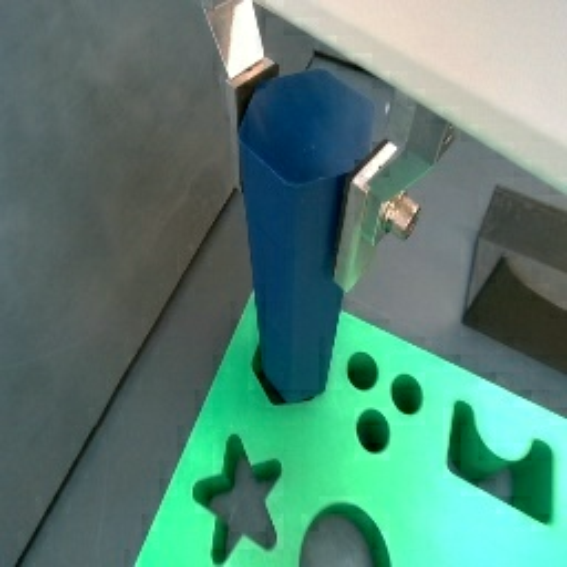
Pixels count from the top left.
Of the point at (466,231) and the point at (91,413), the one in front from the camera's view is the point at (91,413).
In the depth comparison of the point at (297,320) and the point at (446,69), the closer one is the point at (446,69).
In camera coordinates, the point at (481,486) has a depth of 24.9 cm.
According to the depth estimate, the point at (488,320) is 29.1 cm from the camera.
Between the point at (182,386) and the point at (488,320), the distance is 26.2 cm.
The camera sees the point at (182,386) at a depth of 29.3 cm.
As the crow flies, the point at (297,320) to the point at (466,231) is 26.9 cm.
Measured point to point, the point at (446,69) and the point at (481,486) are 25.7 cm apart.
